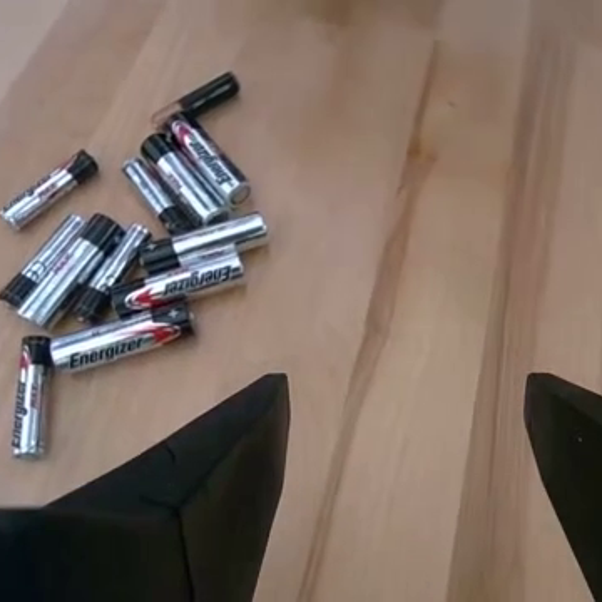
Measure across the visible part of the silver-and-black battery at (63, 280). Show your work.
Physical span ≈ 4.8 cm
Opposite edges: (32, 321), (111, 220)
Span in the image = sqrt((111 - 32)^2 + (321 - 220)^2) = 128 px
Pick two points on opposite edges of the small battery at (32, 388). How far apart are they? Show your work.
Physical span ≈ 4.3 cm
Opposite edges: (27, 459), (37, 337)
Span in the image = sqrt((37 - 27)^2 + (459 - 337)^2) = 122 px
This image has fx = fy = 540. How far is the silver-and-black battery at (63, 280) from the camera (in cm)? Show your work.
Depth = focal length * physical span / span in the image = 540 * 4.8 / 128 = 20.2 cm
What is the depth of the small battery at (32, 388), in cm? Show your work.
Depth = focal length * physical span / span in the image = 540 * 4.3 / 122 = 19.0 cm
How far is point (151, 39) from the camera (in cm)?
27.1
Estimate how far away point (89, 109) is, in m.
0.25
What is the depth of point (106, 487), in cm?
6.2
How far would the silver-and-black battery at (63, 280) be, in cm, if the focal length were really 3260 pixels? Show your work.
Depth = focal length * physical span / span in the image = 3260 * 4.8 / 128 = 122.2 cm
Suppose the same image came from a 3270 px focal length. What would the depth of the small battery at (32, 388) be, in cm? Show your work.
Depth = focal length * physical span / span in the image = 3270 * 4.3 / 122 = 115.3 cm
